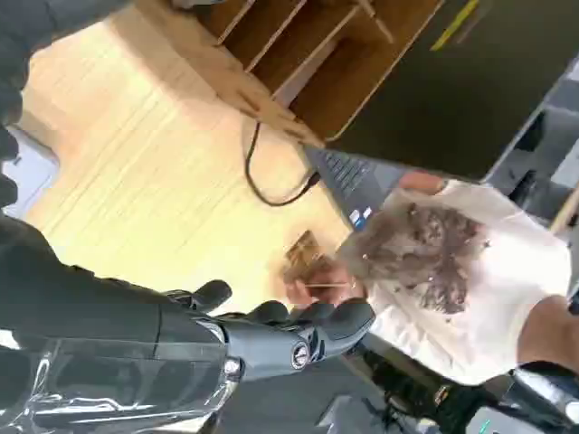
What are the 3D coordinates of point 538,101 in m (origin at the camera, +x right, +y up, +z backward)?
(0.198, 0.092, -0.316)

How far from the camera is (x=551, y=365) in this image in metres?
0.790

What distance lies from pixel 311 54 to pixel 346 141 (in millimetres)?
117

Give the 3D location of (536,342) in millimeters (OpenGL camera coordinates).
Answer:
(480, -245, -772)

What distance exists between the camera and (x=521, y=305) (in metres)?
0.801

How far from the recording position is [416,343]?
87.5 centimetres

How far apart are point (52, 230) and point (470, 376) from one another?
83.9 cm

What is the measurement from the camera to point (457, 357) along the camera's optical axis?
33.01 inches

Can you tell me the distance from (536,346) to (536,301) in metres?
0.088

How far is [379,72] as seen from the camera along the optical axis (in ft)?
1.078

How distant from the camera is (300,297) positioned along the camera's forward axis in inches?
24.61

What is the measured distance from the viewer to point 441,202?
0.914 m

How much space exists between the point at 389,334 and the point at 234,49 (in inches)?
30.47

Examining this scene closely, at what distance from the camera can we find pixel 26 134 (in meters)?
0.278

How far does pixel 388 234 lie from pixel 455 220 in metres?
0.150

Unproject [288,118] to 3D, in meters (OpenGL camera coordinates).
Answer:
(-0.001, 0.080, -0.319)

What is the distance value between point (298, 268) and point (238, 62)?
0.424 metres

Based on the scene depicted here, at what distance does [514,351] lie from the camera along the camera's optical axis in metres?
0.803
